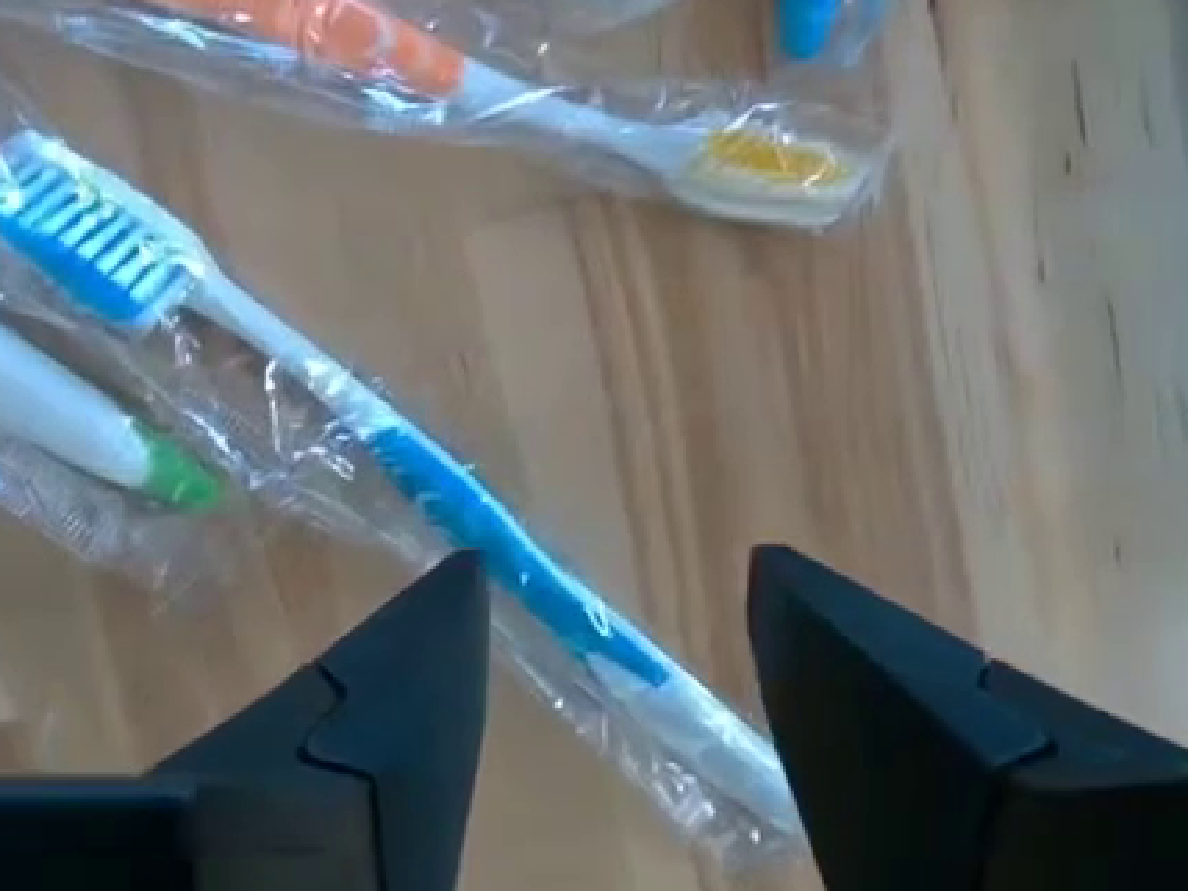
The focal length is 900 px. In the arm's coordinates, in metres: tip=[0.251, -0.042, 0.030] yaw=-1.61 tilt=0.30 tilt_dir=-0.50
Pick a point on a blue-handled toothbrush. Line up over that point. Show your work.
Blue-handled toothbrush: pixel (478, 520)
Going straight down, the gripper lands at: (579, 516)
Error right in the image ~ -0.016 m
Error up in the image ~ 0.000 m
Image right, in the arm's axes = (cos(yaw), sin(yaw)) = (cos(-1.61), sin(-1.61)) = (-0.039, -0.999)
Image up, in the arm's axes = (-sin(yaw), cos(yaw)) = (0.999, -0.039)
Move = error right * image right + error up * image up = -0.016 * (-0.039, -0.999) + 0.000 * (0.999, -0.039) = (0.001, 0.016) m
Goal = tip + move = (0.251, -0.042) + (0.001, 0.016) = (0.252, -0.026) m
Distance to move = sqrt(0.001**2 + 0.016**2) = 0.016 m
Already lined up (within 0.02 m)? 0.016 < 0.02, so yes
